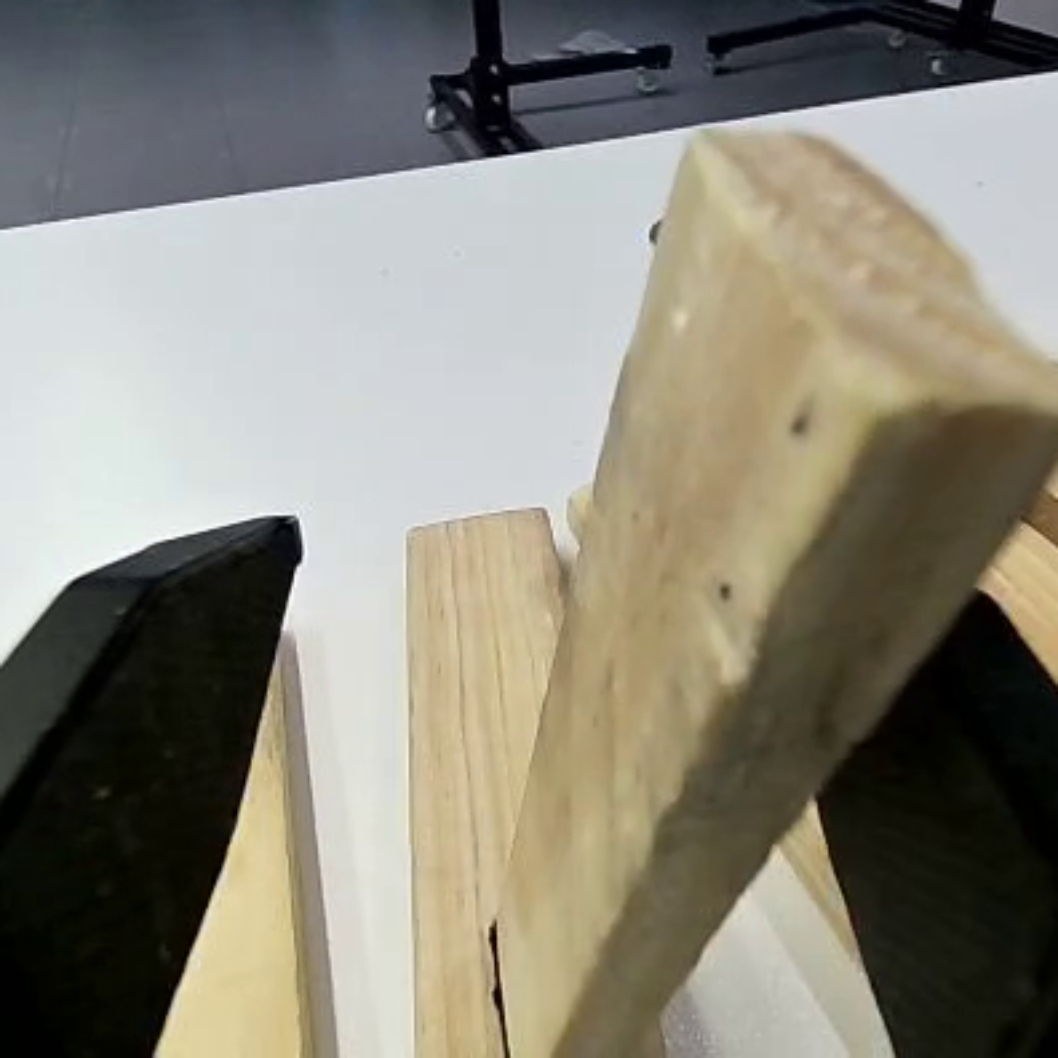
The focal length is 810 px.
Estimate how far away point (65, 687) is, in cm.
6.1
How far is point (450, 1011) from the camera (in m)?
0.124
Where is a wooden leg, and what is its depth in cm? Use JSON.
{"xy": [832, 436], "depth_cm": 4.5}
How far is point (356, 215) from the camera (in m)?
0.384
